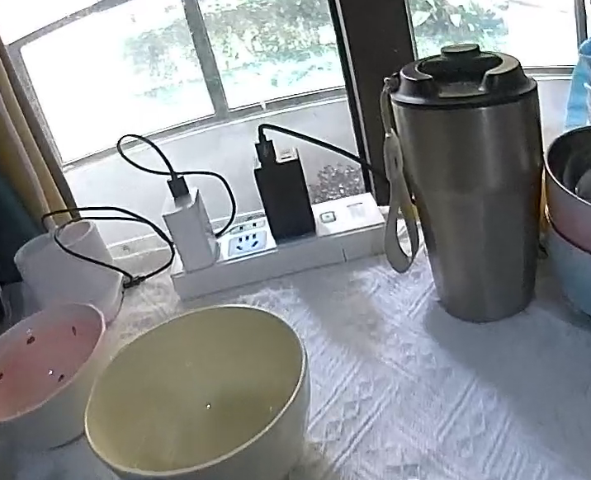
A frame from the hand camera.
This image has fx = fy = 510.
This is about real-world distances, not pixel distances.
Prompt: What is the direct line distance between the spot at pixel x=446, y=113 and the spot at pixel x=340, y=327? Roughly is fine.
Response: 165 mm

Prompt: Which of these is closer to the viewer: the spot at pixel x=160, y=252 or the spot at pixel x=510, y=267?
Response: The spot at pixel x=510, y=267

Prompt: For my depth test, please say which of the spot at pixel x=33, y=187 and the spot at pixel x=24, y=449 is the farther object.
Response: The spot at pixel x=33, y=187

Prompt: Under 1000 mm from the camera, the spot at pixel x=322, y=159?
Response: No

